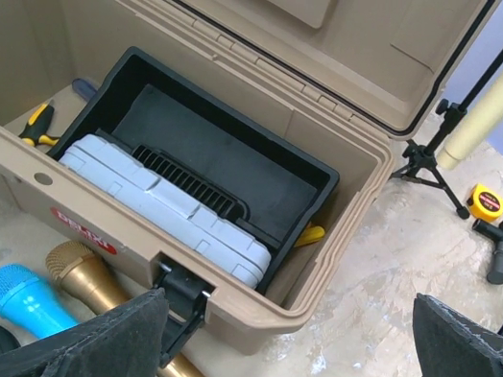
Q: What's the sideways correction so the jaws line up with the blue microphone at pixel (19, 293)? Report lengths in centimeters. Answer in JSON. Positive means right.
A: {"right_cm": -26.2}
Q: How far ahead along the tool axis is the gold microphone at pixel (81, 273) from the TCP? Report lengths in centimeters. Answer in JSON.
A: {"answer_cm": 16.1}
Q: how much to nudge the hand left or right for the gold microphone at pixel (81, 273)
Report lengths in centimeters. Answer in JSON. Count right as positive.
A: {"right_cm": -22.1}
